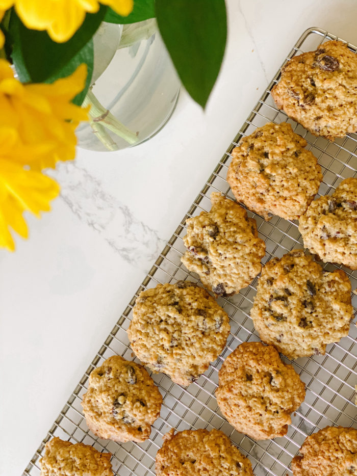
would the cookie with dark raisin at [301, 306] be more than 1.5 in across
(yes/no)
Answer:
yes
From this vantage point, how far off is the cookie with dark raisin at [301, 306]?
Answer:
About 55.4 cm.
